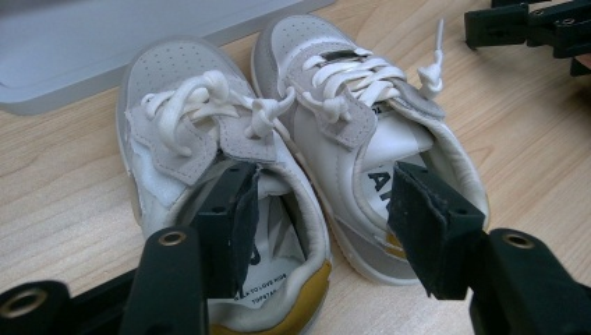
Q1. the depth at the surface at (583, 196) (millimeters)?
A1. 192 millimeters, roughly.

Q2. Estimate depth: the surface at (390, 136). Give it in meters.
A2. The depth is 0.132 meters.

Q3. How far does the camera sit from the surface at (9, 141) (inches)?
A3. I'd say 6.3 inches.

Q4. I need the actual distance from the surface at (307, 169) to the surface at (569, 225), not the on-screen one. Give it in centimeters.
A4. It comes to 17.1 centimeters.

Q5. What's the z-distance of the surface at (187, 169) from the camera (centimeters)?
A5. Depth: 9.4 centimeters.

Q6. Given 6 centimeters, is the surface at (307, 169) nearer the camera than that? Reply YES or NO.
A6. NO.

